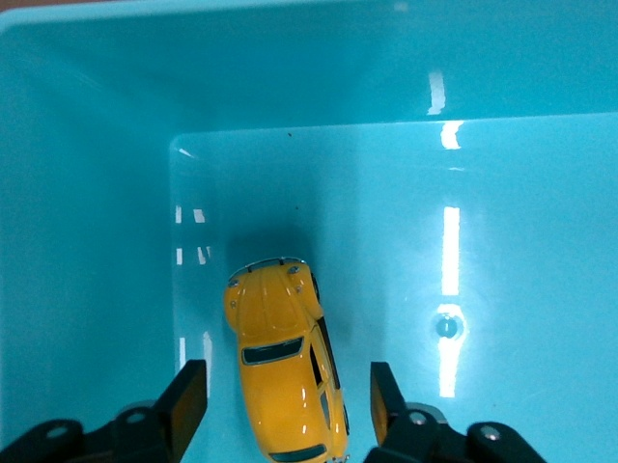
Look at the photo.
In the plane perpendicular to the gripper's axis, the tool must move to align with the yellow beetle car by 0.001 m right and 0.002 m down.
